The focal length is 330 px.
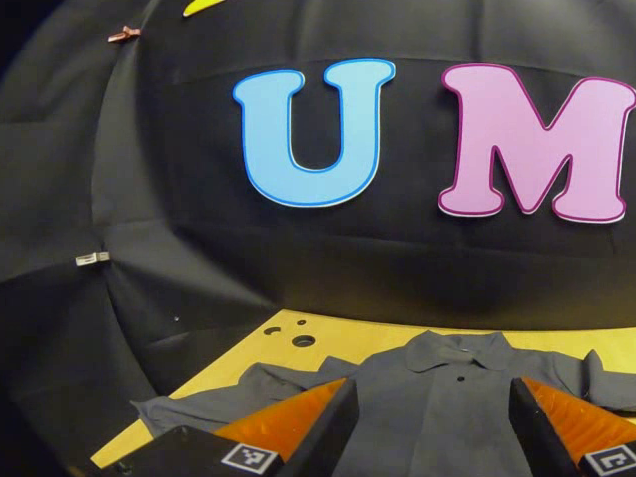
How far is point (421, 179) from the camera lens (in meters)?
0.544

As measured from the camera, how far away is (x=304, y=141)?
1.998 ft

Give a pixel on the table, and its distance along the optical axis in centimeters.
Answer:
(627, 359), 36.7 centimeters

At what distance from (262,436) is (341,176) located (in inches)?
21.55

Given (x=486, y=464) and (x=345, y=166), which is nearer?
(x=486, y=464)

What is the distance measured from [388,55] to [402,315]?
0.629 meters

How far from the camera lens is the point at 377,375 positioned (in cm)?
55.9

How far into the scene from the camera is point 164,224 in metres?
0.839

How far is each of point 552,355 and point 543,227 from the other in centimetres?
30.7

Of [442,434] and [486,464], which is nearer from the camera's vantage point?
[486,464]

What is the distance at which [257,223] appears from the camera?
733 mm

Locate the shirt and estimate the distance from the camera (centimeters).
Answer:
[437, 434], 37.0 centimeters

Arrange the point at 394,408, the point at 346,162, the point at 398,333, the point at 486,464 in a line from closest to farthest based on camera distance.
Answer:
1. the point at 486,464
2. the point at 394,408
3. the point at 346,162
4. the point at 398,333

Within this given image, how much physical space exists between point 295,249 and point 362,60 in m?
0.470

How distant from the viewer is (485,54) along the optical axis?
414mm

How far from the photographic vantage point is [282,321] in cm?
82.4

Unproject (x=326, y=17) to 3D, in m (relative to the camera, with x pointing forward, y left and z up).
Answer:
(0.510, 0.037, 0.498)

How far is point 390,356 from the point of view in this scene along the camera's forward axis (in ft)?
2.013

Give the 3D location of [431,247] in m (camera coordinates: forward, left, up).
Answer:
(0.589, -0.218, -0.020)
